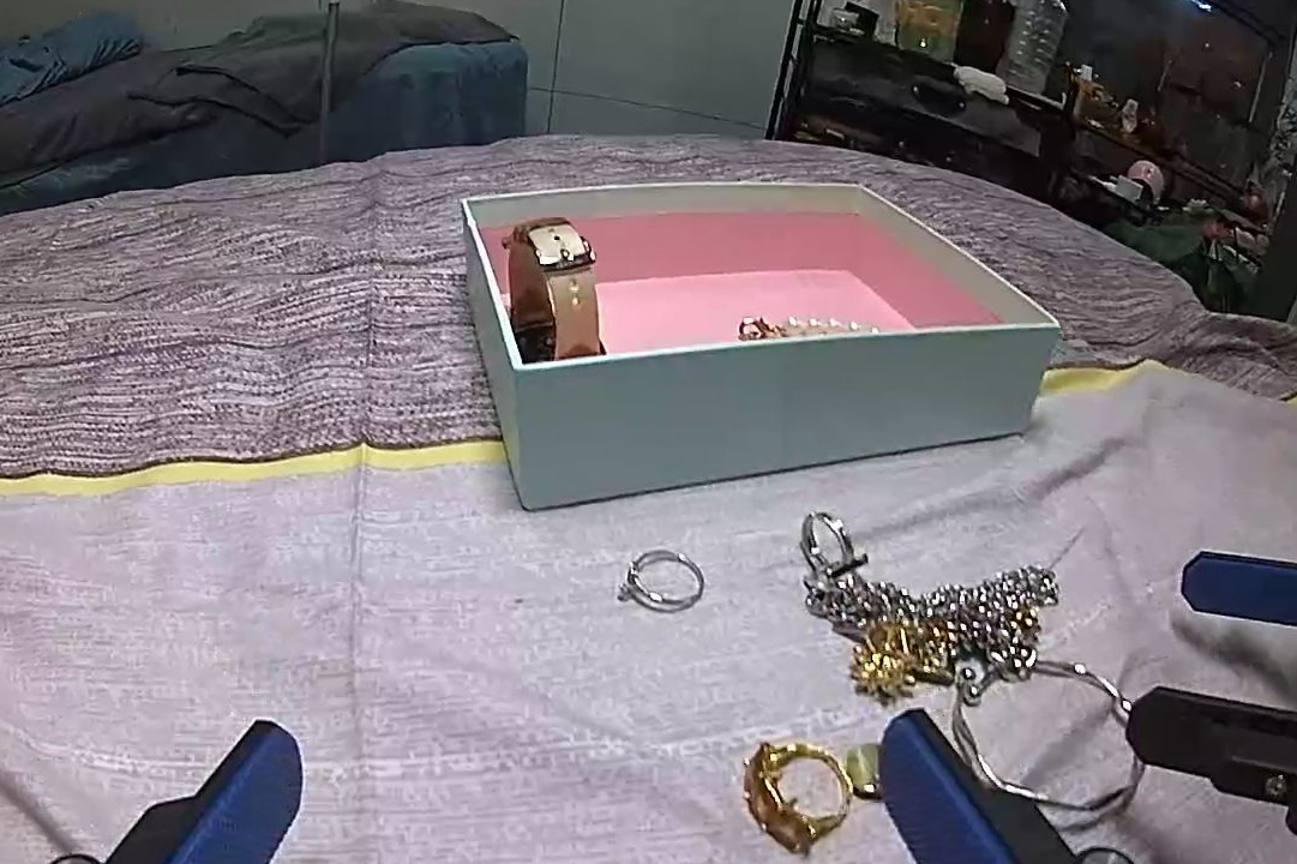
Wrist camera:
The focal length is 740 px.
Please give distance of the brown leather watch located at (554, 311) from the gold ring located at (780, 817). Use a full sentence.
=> Measured in 3D, the distance from the brown leather watch located at (554, 311) to the gold ring located at (780, 817) is 172 mm.
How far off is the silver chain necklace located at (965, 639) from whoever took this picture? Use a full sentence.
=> The silver chain necklace located at (965, 639) has a depth from the camera of 178 mm.
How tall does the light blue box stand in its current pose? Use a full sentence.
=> The light blue box rises 45 mm from the bed.
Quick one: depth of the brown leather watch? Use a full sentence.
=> The brown leather watch lies at roughly 240 mm from the camera.
